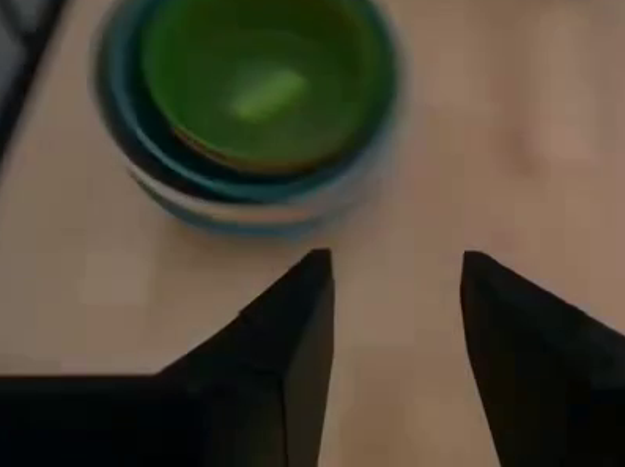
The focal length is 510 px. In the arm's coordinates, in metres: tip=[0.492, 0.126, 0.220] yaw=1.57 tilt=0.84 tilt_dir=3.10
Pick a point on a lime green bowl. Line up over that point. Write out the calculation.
Lime green bowl: pixel (266, 60)
Spot straight below the gripper: (344, 386)
Error right in the image ≈ -0.048 m
Error up in the image ≈ 0.161 m
Image right, in the arm's axes = (cos(yaw), sin(yaw)) = (cos(1.57), sin(1.57)) = (0.001, 1.000)
Image up, in the arm's axes = (-sin(yaw), cos(yaw)) = (-1.000, 0.001)
Move = error right × image right + error up × image up = -0.048 × (0.001, 1.000) + 0.161 × (-1.000, 0.001) = (-0.161, -0.048) m
Target = tip + move = (0.492, 0.126) + (-0.161, -0.048) = (0.331, 0.078) m
Length of the move = √((-0.161)² + (-0.048)²) = 0.168 m
Lined up to begin with (within 0.02 m)? 0.168 ≥ 0.02, so no
